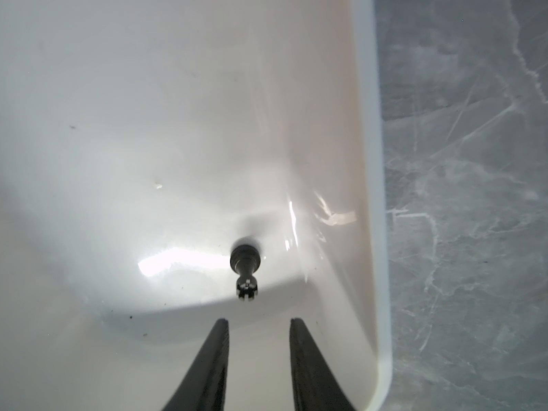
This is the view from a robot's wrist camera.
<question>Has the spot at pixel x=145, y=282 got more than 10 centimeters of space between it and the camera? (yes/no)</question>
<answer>yes</answer>
